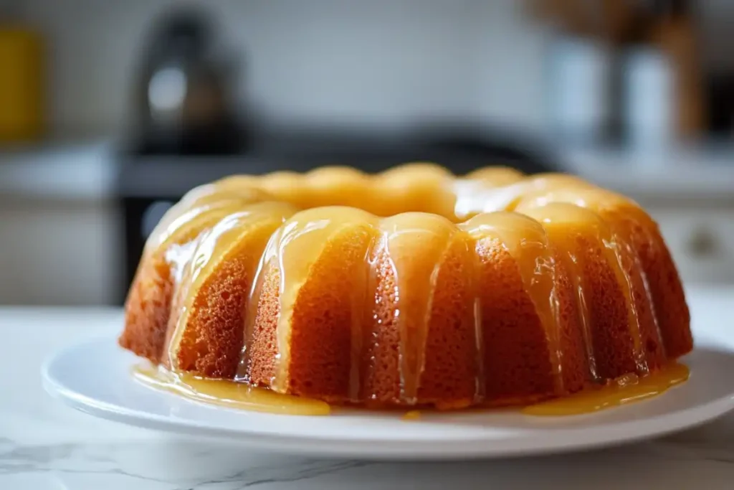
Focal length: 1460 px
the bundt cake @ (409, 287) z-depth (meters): 0.61
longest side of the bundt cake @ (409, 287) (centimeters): 24
